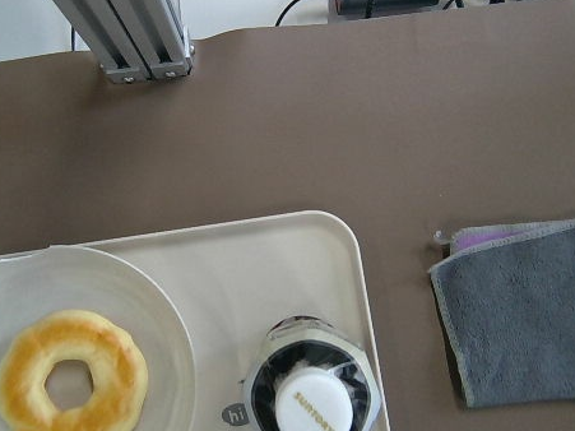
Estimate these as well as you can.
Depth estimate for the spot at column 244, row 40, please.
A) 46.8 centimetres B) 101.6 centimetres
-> A)
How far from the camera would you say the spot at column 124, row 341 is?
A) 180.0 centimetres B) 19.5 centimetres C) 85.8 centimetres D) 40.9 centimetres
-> D)
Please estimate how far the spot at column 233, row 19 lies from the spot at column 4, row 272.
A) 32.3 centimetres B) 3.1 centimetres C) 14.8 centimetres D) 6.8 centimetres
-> A)
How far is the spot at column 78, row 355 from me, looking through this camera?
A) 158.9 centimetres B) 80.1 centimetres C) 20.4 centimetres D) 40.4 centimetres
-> D)
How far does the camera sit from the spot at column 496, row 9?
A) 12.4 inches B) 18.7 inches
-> B)
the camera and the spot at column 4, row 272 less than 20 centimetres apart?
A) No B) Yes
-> A)
